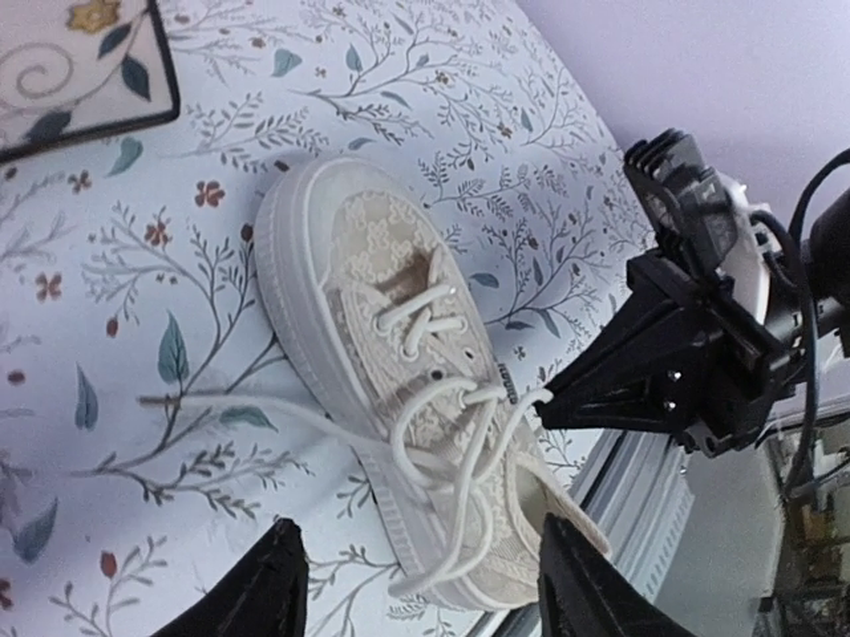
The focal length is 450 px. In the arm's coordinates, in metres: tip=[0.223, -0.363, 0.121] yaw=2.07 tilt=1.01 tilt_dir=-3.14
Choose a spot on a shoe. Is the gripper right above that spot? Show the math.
Shoe: pixel (376, 321)
Spot straight below the gripper: (266, 510)
Offset right in the picture ~ 0.025 m
Offset up in the picture ~ 0.080 m
Picture right, in the arm's axes = (cos(yaw), sin(yaw)) = (cos(2.07), sin(2.07)) = (-0.479, 0.878)
Picture up, in the arm's axes = (-sin(yaw), cos(yaw)) = (-0.878, -0.479)
Move = offset right * picture right + offset up * picture up = 0.025 * (-0.479, 0.878) + 0.080 * (-0.878, -0.479) = (-0.082, -0.016) m
Target = tip + move = (0.223, -0.363) + (-0.082, -0.016) = (0.141, -0.379) m
Distance to move = sqrt((-0.082)**2 + (-0.016)**2) = 0.084 m
Lined up (within 0.02 m)? 0.084 >= 0.02, so no
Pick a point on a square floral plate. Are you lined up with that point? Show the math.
Square floral plate: pixel (86, 69)
Spot straight below the gripper: (266, 510)
Offset right in the picture ~ -0.141 m
Offset up in the picture ~ 0.197 m
Picture right, in the arm's axes = (cos(yaw), sin(yaw)) = (cos(2.07), sin(2.07)) = (-0.479, 0.878)
Picture up, in the arm's axes = (-sin(yaw), cos(yaw)) = (-0.878, -0.479)
Move = offset right * picture right + offset up * picture up = -0.141 * (-0.479, 0.878) + 0.197 * (-0.878, -0.479) = (-0.105, -0.218) m
Target = tip + move = (0.223, -0.363) + (-0.105, -0.218) = (0.118, -0.581) m
Distance to move = sqrt((-0.105)**2 + (-0.218)**2) = 0.242 m
Lined up (within 0.02 m)? 0.242 >= 0.02, so no
